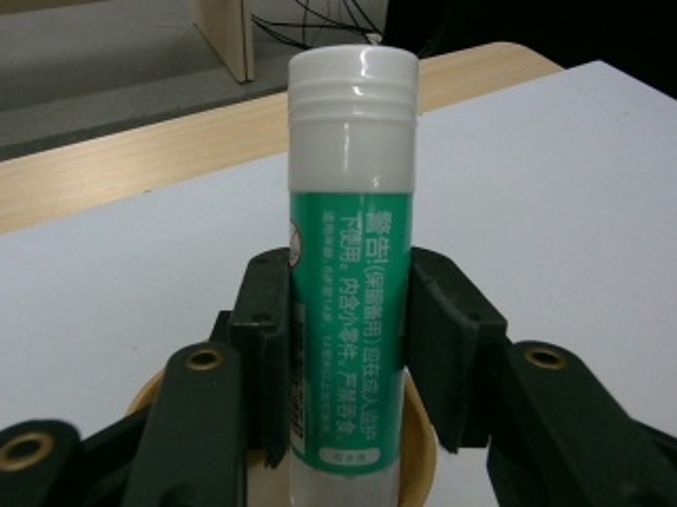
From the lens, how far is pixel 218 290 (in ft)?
0.742

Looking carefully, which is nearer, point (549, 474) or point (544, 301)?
point (549, 474)

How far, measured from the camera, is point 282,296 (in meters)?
0.080

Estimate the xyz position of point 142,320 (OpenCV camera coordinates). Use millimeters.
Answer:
(-93, 31, 211)

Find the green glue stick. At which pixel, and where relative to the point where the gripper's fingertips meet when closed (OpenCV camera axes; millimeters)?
[350, 263], offset (0, -6, -30)

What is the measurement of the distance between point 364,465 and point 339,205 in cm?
4.7

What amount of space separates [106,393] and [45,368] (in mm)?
32

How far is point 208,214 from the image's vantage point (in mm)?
260

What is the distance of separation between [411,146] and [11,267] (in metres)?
0.228

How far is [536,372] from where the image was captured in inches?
2.58

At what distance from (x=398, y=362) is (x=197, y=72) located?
1.817 metres

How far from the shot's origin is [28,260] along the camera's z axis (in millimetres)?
227

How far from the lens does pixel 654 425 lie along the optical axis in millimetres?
202

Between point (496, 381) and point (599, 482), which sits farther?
point (496, 381)

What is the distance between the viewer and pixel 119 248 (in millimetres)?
238

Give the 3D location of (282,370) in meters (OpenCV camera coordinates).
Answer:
(-0.009, 0.018, 0.071)

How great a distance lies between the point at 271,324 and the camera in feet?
0.231

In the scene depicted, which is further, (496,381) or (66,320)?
(66,320)
